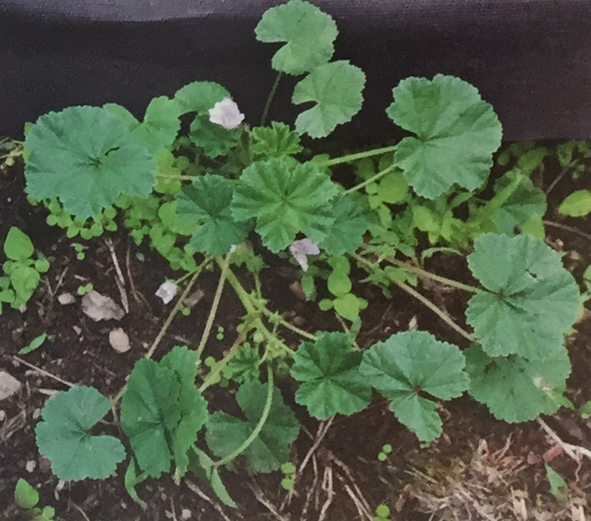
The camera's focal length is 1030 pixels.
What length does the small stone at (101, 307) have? 2.2 centimetres
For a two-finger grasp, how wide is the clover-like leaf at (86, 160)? 5.5 centimetres
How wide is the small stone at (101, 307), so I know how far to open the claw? 1.3 centimetres
